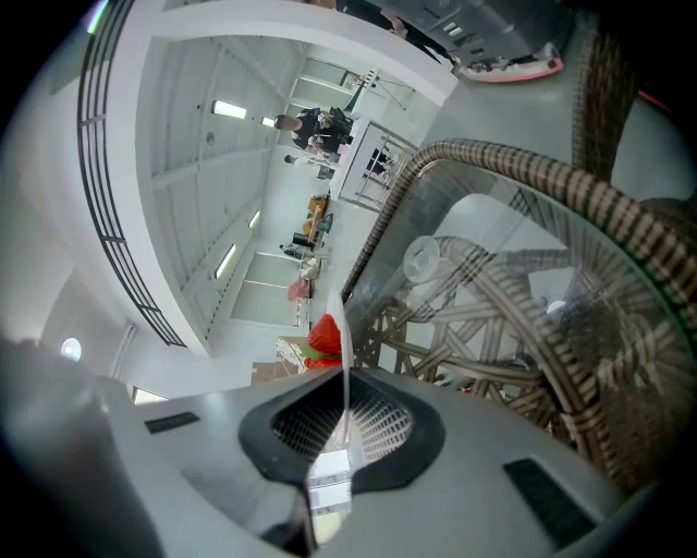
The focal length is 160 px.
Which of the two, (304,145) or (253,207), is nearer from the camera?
(304,145)

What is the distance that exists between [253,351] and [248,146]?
199.18 inches

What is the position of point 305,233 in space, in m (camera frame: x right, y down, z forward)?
(-1.627, -1.823, 5.915)

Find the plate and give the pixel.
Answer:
(345,351)

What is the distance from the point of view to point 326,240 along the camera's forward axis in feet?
16.16

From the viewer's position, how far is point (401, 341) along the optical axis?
0.11m

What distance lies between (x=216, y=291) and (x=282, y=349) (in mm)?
3354

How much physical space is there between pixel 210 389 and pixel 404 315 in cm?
444.5

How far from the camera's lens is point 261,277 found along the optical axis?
502.1 centimetres

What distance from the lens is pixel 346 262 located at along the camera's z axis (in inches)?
115.60

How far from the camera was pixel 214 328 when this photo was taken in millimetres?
3356

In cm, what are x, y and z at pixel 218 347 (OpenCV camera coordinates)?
(-310.3, 154.0, 315.9)

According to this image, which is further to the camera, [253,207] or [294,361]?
[253,207]

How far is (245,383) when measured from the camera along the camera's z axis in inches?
116.03

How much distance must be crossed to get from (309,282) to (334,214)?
220.6 cm

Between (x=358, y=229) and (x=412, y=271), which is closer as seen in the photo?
(x=412, y=271)

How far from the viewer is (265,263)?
17.882ft

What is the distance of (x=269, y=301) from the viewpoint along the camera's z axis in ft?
15.17
